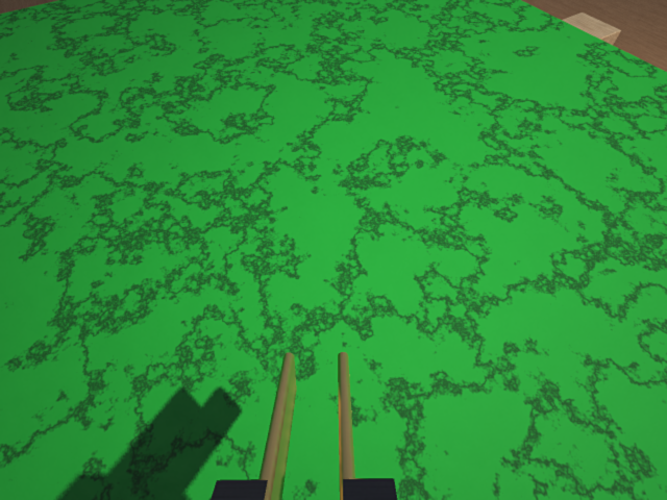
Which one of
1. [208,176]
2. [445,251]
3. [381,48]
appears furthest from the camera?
[381,48]

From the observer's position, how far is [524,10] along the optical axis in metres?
0.564

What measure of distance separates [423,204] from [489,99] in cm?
19.1

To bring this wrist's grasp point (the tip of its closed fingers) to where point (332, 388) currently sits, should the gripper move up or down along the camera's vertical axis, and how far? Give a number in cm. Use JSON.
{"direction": "down", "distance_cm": 3.8}

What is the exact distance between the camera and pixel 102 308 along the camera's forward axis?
11.61 inches

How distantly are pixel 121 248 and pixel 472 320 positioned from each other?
11.89 inches

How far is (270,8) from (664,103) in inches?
21.55

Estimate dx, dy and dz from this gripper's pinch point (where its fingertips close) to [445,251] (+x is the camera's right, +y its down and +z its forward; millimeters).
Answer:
(104, -56, 145)

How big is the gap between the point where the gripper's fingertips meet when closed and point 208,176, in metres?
0.268

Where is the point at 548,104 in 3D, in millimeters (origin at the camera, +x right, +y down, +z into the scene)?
(251, -169, 433)

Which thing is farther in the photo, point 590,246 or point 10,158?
point 10,158

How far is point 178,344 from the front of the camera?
277 mm

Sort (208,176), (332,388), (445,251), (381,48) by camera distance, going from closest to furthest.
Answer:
(332,388), (445,251), (208,176), (381,48)

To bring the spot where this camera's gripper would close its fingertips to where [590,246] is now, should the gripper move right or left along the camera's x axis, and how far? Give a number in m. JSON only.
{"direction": "right", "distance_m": 0.229}

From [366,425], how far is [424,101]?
14.25 inches

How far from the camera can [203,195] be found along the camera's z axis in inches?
14.25

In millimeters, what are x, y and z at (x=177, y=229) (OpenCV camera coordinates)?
(-142, -19, 339)

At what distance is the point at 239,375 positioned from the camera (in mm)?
264

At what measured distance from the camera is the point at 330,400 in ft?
0.830

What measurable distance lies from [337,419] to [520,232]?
223 millimetres

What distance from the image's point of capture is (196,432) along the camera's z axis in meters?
0.243

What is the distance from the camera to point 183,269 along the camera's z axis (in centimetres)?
31.4

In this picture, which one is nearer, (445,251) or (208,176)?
(445,251)

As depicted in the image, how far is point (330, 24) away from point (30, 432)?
1.911 feet

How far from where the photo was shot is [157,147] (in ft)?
1.322

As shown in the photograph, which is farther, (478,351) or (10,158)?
(10,158)

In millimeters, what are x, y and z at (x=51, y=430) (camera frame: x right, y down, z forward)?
(-186, 120, 245)
